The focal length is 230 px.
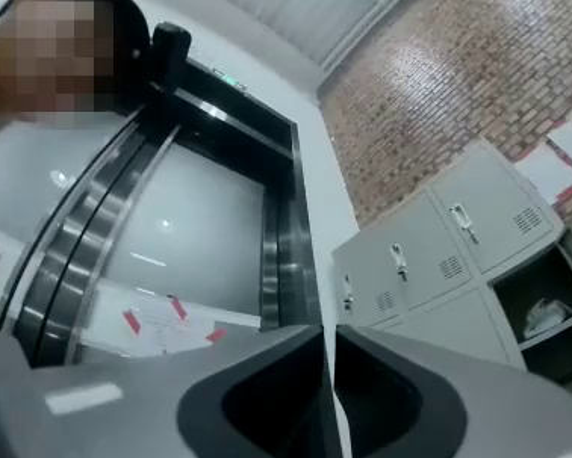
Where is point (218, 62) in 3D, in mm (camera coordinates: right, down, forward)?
(-782, -1753, 2108)

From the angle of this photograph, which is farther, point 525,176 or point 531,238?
point 525,176

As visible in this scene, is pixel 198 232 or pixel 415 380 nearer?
pixel 415 380

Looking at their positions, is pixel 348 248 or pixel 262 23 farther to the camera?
pixel 262 23

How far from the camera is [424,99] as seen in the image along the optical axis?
140.0cm

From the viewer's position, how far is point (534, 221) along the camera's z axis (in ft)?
1.389

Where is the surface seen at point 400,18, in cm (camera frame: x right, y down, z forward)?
(136.9, -273.9, 203.0)

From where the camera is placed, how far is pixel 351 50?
2.875m

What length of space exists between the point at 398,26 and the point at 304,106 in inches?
63.78

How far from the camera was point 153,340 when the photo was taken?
28.90 inches

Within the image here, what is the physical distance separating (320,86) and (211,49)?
6.151ft

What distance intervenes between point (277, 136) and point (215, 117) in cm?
70.8

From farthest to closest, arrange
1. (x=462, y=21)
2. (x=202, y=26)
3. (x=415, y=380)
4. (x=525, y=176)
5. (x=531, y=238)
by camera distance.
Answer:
1. (x=202, y=26)
2. (x=462, y=21)
3. (x=525, y=176)
4. (x=531, y=238)
5. (x=415, y=380)

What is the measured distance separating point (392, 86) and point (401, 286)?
6.422ft

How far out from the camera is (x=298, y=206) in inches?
50.37

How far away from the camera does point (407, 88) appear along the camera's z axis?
5.241ft

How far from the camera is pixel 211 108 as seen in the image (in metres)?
1.349

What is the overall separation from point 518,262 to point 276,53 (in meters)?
4.004

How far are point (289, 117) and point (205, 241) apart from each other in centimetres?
169.8

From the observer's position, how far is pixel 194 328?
840mm

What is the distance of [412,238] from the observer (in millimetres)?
792

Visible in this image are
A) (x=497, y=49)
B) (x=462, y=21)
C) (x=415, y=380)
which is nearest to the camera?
(x=415, y=380)

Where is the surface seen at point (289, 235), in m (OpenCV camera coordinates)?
(0.020, 0.033, 1.248)
